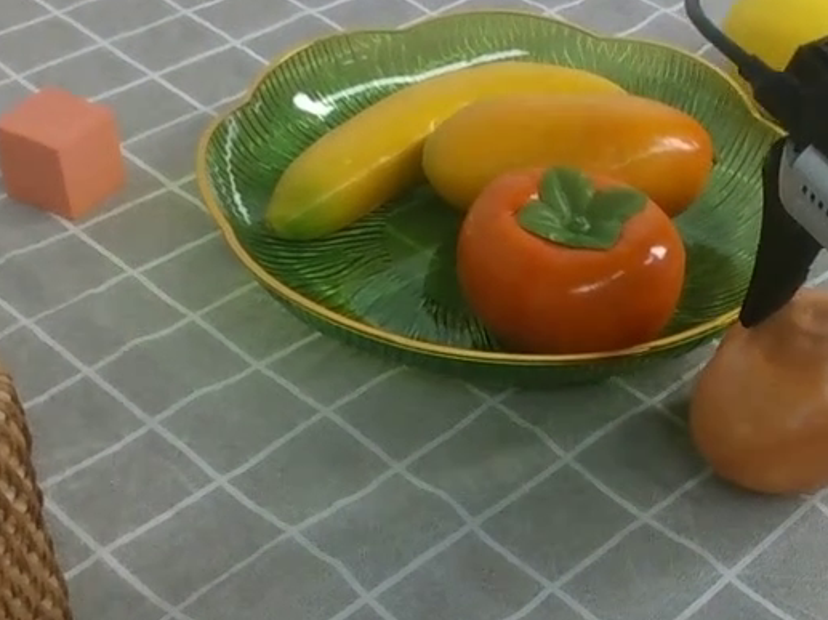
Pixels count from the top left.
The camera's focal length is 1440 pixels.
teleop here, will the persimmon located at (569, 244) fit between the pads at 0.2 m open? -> yes
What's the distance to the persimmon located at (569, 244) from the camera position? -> approx. 51.8 cm
